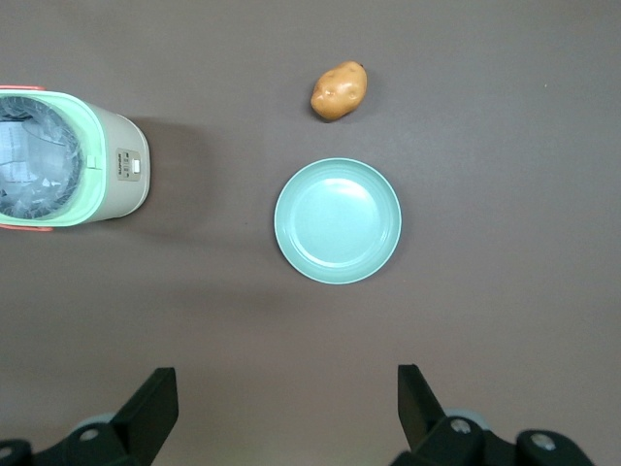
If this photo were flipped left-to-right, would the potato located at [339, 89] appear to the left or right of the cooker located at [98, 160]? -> left
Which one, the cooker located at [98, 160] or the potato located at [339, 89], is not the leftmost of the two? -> the potato
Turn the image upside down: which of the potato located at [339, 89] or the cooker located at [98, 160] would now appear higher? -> the cooker
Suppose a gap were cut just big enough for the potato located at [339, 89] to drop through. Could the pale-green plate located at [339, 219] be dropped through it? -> no
